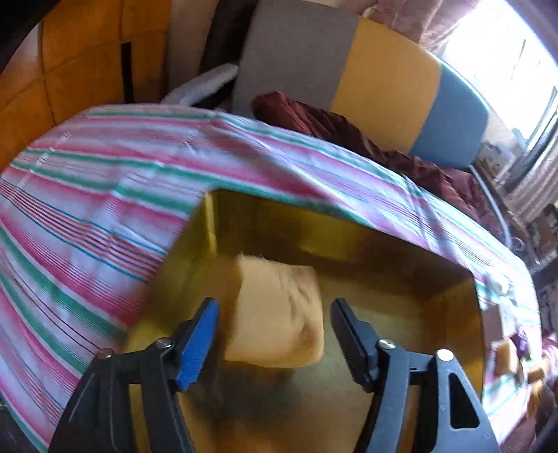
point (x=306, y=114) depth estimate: 0.37 meters.
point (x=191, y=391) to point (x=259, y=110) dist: 0.42 meters.
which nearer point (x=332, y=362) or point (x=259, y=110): Point (x=332, y=362).
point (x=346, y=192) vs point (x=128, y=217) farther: Point (x=346, y=192).
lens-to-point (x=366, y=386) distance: 0.06 meters.
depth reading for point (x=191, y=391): 0.11 meters.
